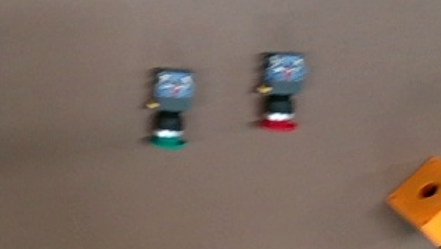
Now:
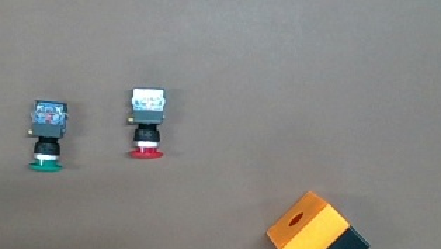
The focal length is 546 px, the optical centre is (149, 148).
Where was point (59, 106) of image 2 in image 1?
[185, 76]
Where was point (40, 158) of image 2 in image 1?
[161, 135]
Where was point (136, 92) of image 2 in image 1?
[273, 60]
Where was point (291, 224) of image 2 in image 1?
[423, 195]
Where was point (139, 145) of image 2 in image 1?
[270, 117]
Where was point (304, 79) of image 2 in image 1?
out of view
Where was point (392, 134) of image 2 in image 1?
out of view
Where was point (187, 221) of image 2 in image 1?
[309, 191]
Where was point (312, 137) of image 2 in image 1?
out of view
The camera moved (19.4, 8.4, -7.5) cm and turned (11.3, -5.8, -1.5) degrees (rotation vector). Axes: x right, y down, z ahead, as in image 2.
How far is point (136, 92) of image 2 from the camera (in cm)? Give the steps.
Match in image 1: (273, 60)
Lens distortion: small
With the camera's turn undone = (273, 60) rotated by (-11.3, 5.8, 1.5) degrees = (332, 172)
Shift in x = 332 - 136 = 196 px
Pixels from centre = 332 - 149 = 183 px
Depth = (focal length · move right - pixels from centre · move ahead) / shift = (546 · 19.4 - 183 · (-7.5)) / 196 = (10592.4 - (-1372.5)) / 196 = 11964.9 / 196 = 61.0 cm
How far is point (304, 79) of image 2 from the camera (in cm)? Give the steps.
Match in image 1: out of view, so can't triangulate
Depth ≈ 62.6 cm
